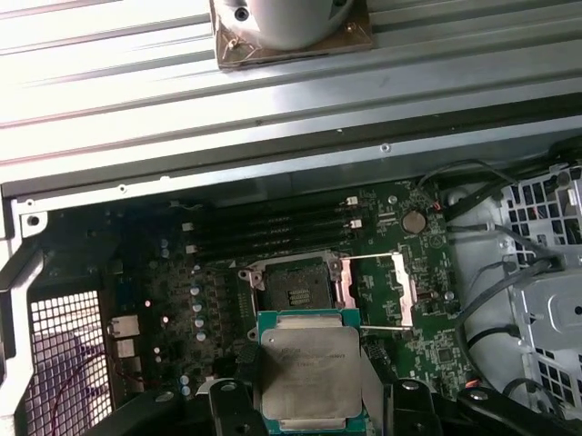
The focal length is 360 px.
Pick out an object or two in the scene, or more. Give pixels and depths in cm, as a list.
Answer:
- grey computer case (272, 173): 18.7 cm
- cpu (309, 369): 15.4 cm
- motherboard (436, 345): 32.3 cm

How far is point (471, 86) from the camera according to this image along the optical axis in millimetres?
359

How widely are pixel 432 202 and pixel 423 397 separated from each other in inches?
9.90

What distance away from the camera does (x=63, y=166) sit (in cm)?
36.7

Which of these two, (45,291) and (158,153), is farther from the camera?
(158,153)

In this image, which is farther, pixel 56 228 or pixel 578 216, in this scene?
pixel 578 216

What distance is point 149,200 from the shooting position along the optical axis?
0.27 m

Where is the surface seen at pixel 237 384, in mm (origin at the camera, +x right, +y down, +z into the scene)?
(-16, 52, 115)

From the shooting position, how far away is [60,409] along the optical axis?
0.23 metres

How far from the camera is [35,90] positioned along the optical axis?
0.38m

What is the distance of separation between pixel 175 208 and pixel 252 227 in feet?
0.23

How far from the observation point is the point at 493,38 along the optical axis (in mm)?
363

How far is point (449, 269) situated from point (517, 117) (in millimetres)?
174

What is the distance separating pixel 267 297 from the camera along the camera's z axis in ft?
1.07

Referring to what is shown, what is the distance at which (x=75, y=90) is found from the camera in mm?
374

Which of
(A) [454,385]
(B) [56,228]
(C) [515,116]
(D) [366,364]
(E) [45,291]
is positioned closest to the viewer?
(D) [366,364]

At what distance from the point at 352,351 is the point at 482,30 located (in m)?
0.37

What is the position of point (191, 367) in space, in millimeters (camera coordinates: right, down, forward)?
(-88, 132, 325)
